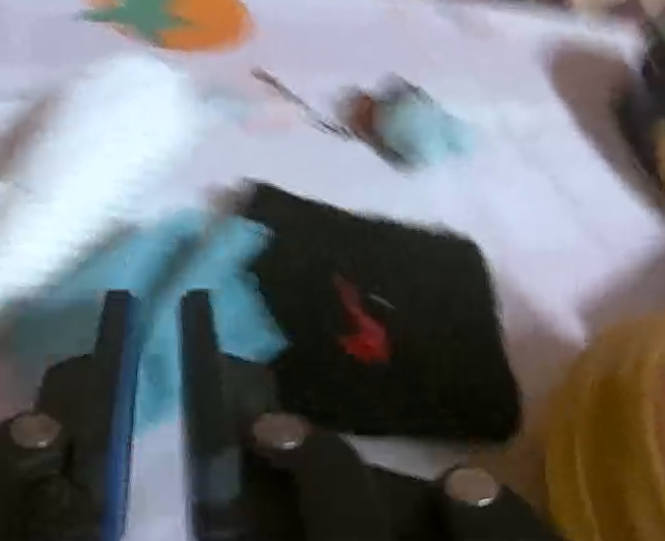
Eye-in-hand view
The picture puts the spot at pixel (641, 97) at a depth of 14.6in.
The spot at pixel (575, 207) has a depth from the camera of 11.9in.
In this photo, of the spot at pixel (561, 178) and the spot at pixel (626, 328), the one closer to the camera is the spot at pixel (626, 328).
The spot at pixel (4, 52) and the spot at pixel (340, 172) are 6.1in apart.
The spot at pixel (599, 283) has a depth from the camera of 10.6in.
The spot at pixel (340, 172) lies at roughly 9.9in from the camera.
